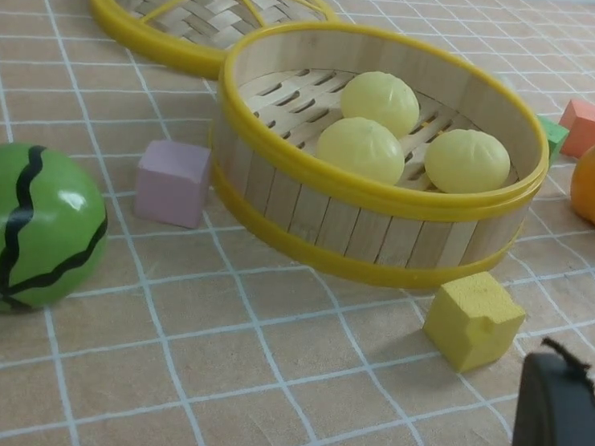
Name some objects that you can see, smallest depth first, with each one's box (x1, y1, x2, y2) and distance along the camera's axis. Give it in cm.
- yellow cube: [423, 272, 525, 372]; 37.3 cm
- purple cube: [134, 140, 210, 229]; 40.5 cm
- bamboo steamer basket: [210, 22, 548, 289]; 53.1 cm
- green cube: [537, 116, 569, 164]; 58.6 cm

